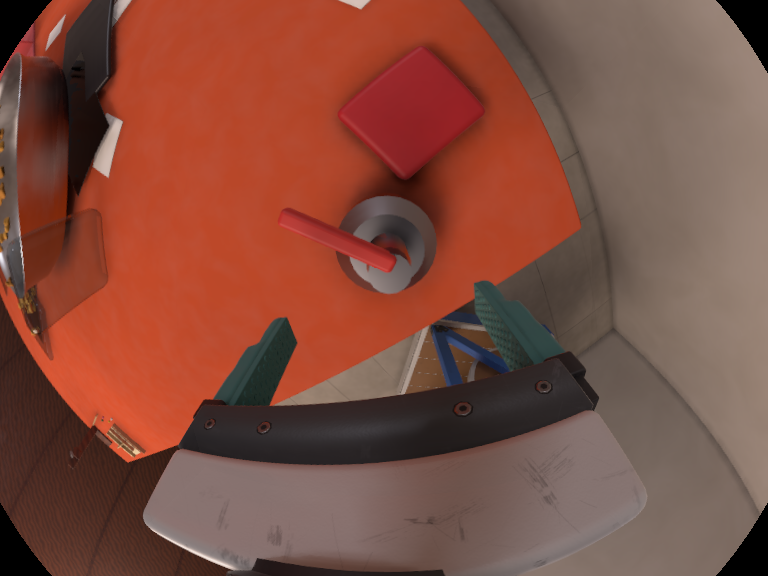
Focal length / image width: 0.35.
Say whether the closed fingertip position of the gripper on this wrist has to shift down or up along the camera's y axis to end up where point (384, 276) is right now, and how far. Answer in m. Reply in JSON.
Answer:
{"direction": "up", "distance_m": 0.024}

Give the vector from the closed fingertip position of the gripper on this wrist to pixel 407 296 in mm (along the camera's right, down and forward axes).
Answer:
(30, -6, 167)

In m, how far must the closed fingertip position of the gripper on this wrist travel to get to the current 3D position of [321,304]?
0.184

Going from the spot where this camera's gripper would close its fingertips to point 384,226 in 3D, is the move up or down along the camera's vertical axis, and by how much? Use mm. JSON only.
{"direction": "up", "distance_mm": 70}

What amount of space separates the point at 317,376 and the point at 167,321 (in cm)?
26.6

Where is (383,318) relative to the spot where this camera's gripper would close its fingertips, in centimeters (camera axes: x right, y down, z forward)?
(0.2, 2.2, 17.9)

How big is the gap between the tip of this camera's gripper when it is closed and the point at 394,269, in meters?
0.050

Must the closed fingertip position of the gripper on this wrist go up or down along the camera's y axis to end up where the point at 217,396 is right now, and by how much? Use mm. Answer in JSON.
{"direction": "down", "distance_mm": 30}

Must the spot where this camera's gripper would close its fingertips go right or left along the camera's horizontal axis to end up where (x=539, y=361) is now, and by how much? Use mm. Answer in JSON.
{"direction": "right", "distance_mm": 55}

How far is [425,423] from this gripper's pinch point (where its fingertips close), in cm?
10.1

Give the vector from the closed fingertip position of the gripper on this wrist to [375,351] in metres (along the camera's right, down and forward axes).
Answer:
(-0.009, 0.070, 0.201)

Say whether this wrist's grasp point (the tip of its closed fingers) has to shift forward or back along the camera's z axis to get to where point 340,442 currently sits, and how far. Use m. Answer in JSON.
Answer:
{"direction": "back", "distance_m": 0.100}

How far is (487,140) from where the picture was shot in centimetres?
24.1

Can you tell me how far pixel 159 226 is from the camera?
262 millimetres

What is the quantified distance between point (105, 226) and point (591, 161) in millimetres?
1532

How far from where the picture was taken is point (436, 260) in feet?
0.983

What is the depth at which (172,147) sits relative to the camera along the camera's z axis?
0.221m

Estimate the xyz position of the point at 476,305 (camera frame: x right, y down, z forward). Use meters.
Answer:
(0.052, 0.010, 0.143)

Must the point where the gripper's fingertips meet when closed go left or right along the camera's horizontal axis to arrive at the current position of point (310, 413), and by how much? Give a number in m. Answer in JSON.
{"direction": "left", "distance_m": 0.017}

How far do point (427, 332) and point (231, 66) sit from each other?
1005 mm
